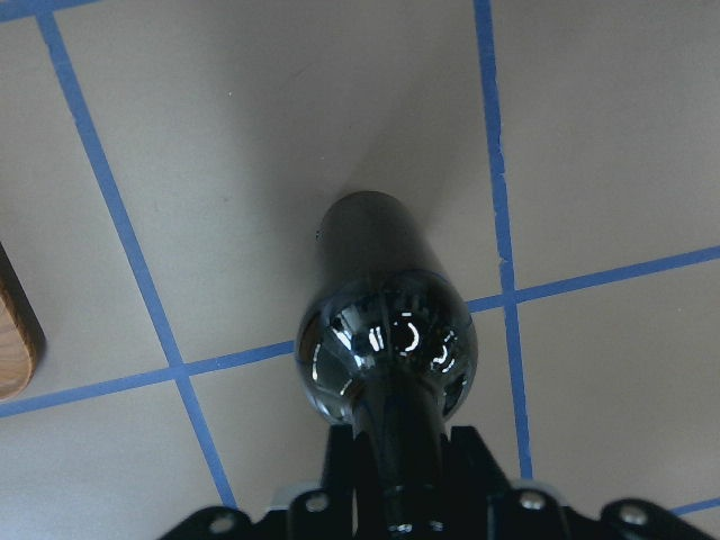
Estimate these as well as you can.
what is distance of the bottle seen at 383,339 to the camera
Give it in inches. 7.2 inches
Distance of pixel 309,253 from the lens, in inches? 13.7 inches
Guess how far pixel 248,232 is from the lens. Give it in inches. 13.4 inches
